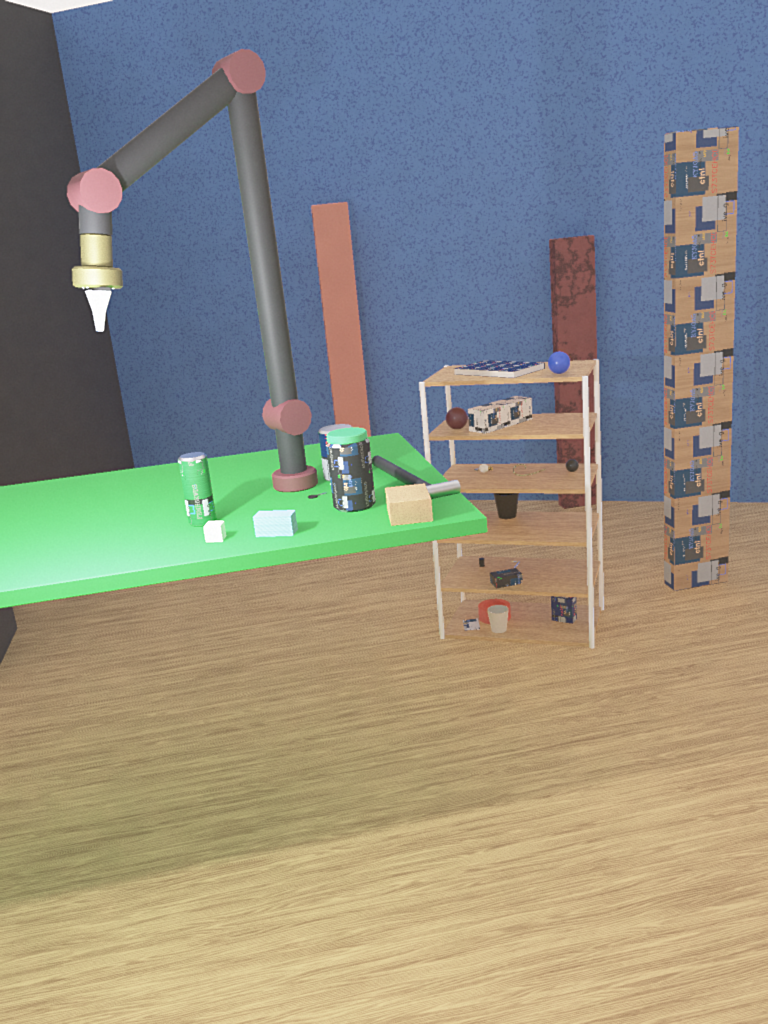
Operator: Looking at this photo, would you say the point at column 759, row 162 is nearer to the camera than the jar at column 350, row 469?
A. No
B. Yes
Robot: A
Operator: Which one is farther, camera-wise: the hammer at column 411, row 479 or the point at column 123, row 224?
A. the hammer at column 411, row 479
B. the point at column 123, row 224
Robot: B
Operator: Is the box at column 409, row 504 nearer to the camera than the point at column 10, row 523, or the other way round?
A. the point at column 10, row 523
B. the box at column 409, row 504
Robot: B
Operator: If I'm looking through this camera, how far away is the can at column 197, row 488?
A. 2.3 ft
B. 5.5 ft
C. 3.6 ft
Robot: B
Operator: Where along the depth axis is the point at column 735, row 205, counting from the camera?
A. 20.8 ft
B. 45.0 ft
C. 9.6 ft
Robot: C
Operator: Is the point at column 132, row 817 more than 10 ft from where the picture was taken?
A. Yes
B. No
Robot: B
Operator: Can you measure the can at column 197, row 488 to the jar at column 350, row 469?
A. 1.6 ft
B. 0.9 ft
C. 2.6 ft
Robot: B
